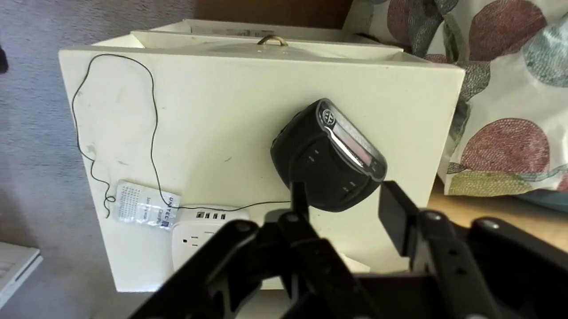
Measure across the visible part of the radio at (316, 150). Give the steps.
Actual span ≈ 13.2 cm
Endpoints: (289, 122), (362, 200)
Span in pixels = √((362 - 289)² + (200 - 122)²) = 107 px
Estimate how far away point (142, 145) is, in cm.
39.7
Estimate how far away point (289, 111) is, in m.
0.39
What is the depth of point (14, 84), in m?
1.01
